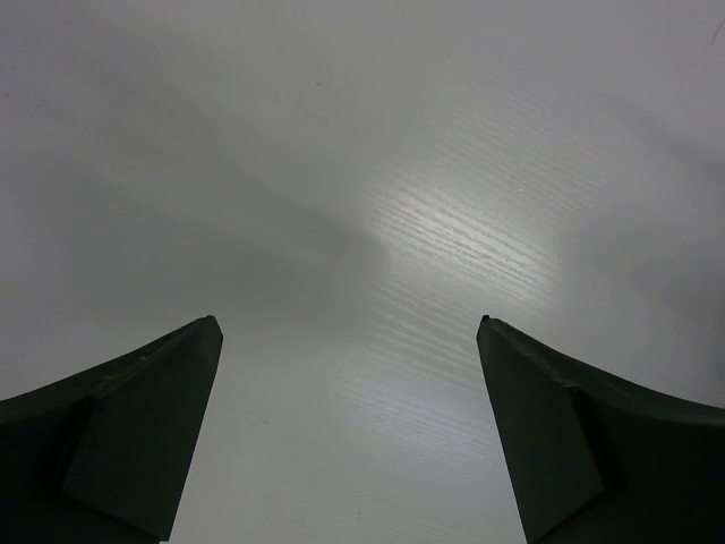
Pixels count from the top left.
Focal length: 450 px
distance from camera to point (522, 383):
11 centimeters
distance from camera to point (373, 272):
24 centimeters
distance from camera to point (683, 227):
25 centimeters
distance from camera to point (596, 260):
25 centimeters
